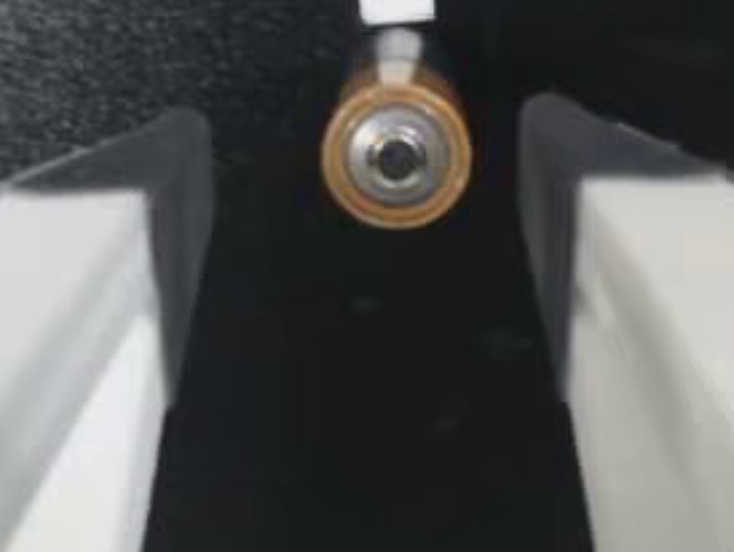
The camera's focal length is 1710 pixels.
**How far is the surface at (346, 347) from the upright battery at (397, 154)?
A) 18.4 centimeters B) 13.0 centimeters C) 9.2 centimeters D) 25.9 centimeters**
C) 9.2 centimeters

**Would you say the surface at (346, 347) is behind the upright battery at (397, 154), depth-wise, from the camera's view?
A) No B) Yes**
B) Yes

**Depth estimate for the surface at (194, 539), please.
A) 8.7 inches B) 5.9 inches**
A) 8.7 inches

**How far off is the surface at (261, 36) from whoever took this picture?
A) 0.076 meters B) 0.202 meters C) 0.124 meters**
B) 0.202 meters

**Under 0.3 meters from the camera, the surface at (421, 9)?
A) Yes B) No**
A) Yes

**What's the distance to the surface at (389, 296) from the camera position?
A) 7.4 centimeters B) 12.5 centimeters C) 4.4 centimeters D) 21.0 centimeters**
D) 21.0 centimeters

